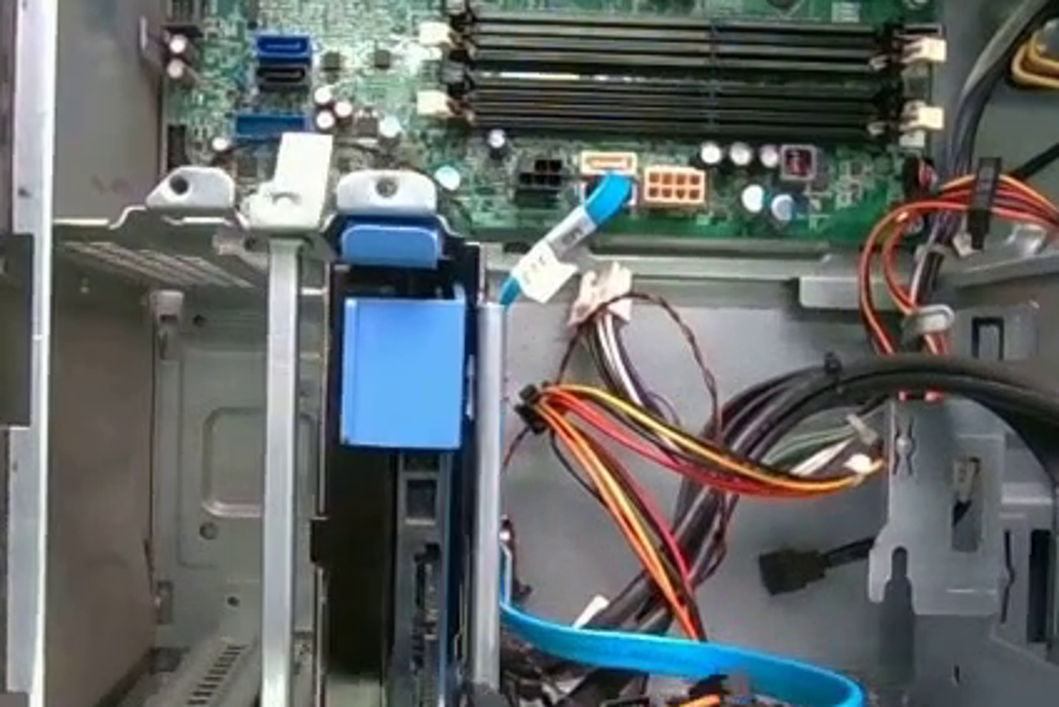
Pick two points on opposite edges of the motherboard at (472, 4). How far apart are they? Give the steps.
Physical size: about 24.4 cm
Edges: (169, 0), (938, 12)
Apparent size = sqrt((938 - 169)^2 + (12 - 0)^2) = 769 px
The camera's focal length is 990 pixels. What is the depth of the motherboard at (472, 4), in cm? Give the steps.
Depth = focal length * physical size / apparent size = 990 * 24.4 / 769 = 31.4 cm
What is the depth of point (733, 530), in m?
0.333
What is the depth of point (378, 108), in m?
0.312
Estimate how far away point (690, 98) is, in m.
0.309
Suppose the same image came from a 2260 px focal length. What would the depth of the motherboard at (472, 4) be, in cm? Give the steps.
Depth = focal length * physical size / apparent size = 2260 * 24.4 / 769 = 71.7 cm
